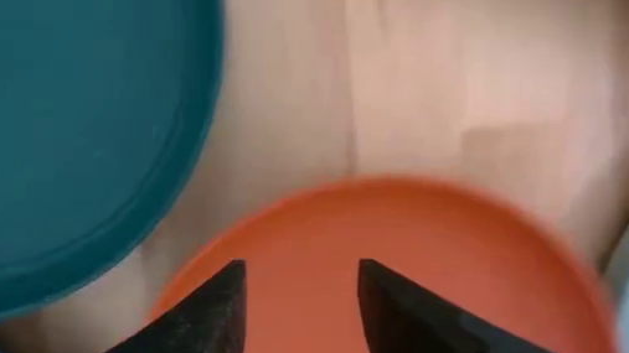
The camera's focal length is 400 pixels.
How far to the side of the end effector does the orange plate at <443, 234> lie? Right: 2.5 in
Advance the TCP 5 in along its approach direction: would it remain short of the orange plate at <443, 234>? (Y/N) N
